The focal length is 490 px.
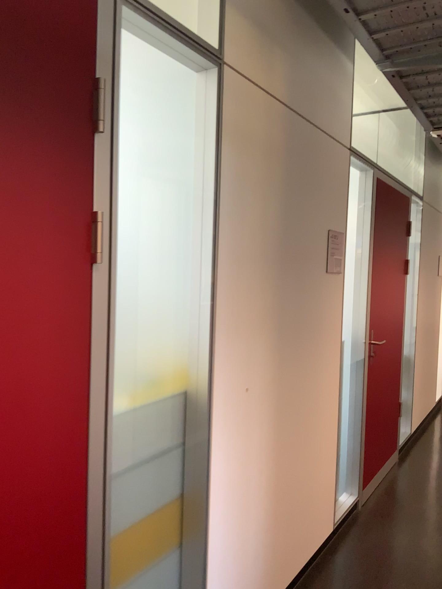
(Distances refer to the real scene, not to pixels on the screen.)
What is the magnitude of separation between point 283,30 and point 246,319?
115 cm

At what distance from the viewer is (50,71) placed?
103 centimetres

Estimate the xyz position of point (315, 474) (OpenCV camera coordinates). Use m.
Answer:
(0.48, 0.92, 2.50)

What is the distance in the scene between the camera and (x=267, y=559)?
205 centimetres

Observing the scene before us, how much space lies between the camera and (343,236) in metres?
2.68

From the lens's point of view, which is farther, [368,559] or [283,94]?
[368,559]

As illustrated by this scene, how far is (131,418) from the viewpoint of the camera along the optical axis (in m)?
1.45

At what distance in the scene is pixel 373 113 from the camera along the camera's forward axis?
14.8 ft

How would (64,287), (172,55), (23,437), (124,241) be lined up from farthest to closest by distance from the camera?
(172,55) → (124,241) → (64,287) → (23,437)

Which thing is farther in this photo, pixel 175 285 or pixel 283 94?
pixel 283 94

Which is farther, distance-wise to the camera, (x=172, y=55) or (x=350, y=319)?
(x=350, y=319)

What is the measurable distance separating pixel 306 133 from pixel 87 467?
5.42ft

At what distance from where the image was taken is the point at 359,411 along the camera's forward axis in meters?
3.16

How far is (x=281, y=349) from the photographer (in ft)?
6.74

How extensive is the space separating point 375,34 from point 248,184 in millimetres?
675

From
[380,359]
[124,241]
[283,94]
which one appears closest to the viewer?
[124,241]

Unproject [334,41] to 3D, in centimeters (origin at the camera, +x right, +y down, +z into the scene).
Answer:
(55, -123, 239)

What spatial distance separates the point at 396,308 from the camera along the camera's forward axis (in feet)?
12.1

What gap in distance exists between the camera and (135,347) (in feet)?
4.74

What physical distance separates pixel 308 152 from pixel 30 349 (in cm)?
161

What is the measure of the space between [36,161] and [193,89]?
2.59 ft

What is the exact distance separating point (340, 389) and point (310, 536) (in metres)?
0.78

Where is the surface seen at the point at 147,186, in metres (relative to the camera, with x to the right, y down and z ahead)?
(-0.22, -0.31, 1.43)
